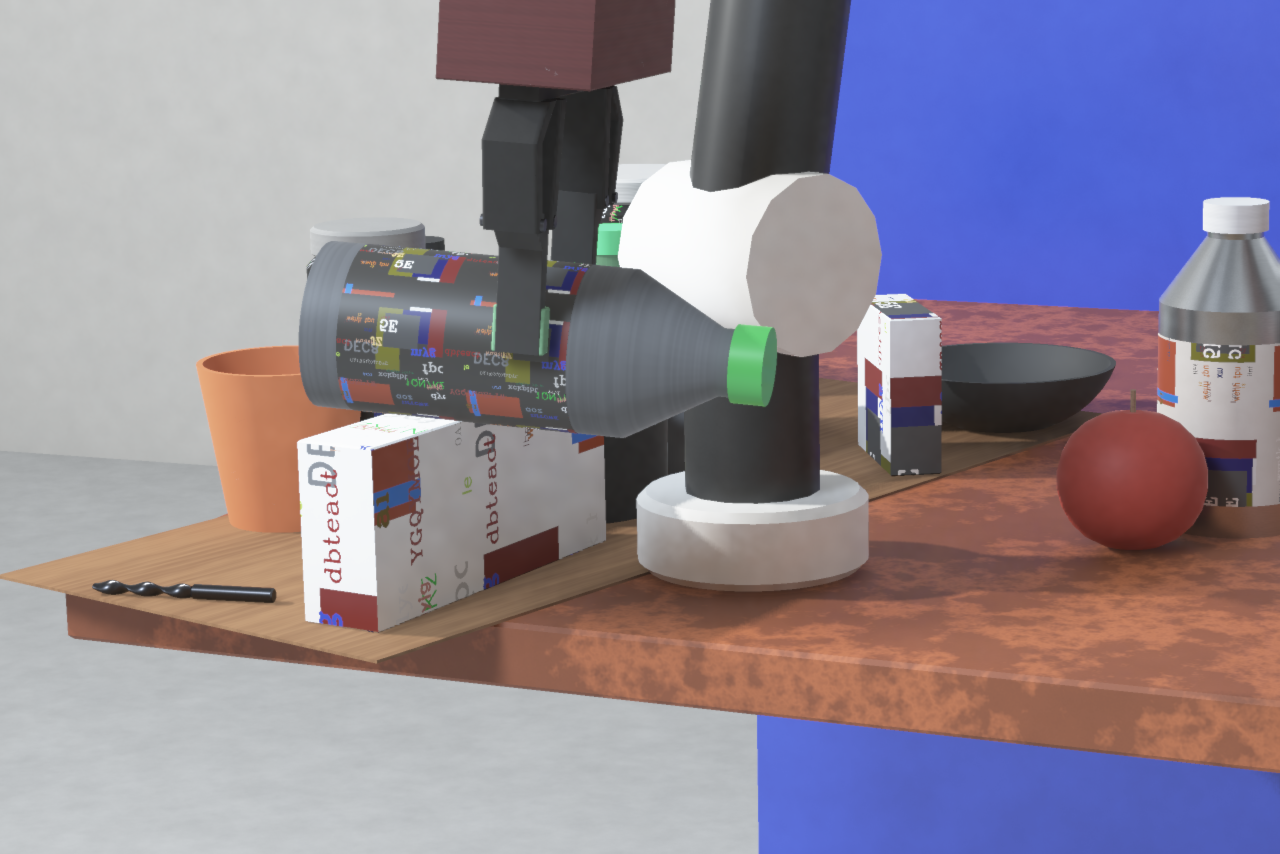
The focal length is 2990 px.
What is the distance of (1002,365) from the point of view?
66.43 inches

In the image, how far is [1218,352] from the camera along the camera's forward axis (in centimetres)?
136.4

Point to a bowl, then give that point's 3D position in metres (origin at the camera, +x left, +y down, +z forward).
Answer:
(1018,398), at (-0.200, -0.015, 1.580)

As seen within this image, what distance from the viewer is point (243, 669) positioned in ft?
12.754

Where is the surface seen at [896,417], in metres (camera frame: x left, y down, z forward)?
(-0.129, -0.005, 1.509)

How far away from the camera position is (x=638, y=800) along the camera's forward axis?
334.1cm

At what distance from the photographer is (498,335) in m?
1.106

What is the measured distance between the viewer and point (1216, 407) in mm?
1369

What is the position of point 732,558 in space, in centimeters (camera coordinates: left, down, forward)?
(-4.0, 5.7, 129.3)

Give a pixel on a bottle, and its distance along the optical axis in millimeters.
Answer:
(1228, 366), 1364 millimeters

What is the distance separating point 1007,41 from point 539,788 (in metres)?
1.583

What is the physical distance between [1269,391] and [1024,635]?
0.710ft

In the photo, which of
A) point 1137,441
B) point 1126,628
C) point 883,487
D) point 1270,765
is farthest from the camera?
point 883,487

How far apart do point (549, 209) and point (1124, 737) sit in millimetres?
305

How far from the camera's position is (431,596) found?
1275 mm

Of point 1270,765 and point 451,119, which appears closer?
point 1270,765

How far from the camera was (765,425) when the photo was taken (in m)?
1.303

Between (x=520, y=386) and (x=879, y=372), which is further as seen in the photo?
(x=879, y=372)

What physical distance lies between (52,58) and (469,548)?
3.947 metres
